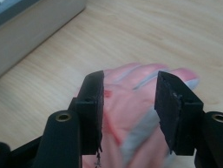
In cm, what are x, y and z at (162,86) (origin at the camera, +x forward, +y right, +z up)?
(9.6, 2.6, -0.1)

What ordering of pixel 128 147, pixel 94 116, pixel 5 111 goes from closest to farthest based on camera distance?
pixel 94 116 < pixel 128 147 < pixel 5 111

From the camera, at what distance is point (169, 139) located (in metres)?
0.084

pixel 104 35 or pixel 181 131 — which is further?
pixel 104 35

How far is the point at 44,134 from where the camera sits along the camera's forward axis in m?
0.062

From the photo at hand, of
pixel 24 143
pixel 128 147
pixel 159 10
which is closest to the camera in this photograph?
pixel 128 147

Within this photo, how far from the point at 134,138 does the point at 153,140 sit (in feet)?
0.068

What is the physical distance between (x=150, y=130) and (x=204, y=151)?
0.140 meters

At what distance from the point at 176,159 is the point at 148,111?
0.062 metres

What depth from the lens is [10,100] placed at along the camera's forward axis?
0.256 m

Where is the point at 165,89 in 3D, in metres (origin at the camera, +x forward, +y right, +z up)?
(0.092, 0.026, -0.002)

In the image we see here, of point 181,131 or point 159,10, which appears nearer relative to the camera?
point 181,131

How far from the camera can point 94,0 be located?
37.6cm

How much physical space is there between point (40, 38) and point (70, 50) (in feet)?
0.169

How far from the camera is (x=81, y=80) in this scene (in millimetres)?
272

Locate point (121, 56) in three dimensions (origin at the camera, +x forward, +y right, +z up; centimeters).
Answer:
(29.6, 1.5, 4.4)

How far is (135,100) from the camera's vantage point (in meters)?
0.222

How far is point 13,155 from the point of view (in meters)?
0.061

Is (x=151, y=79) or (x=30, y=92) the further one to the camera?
(x=30, y=92)

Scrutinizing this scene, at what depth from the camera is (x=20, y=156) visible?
0.206ft

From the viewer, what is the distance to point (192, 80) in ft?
0.817

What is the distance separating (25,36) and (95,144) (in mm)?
245

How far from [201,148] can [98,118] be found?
0.042 metres
